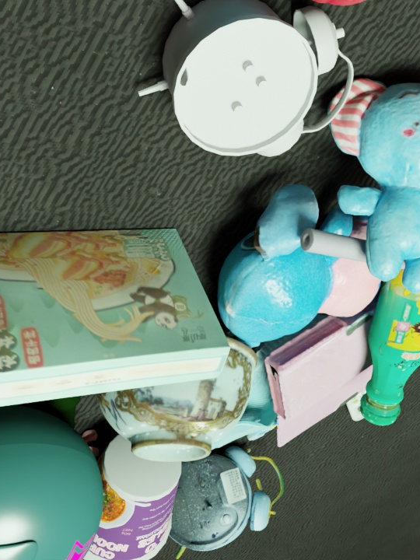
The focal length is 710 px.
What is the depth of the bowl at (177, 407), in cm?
68.2
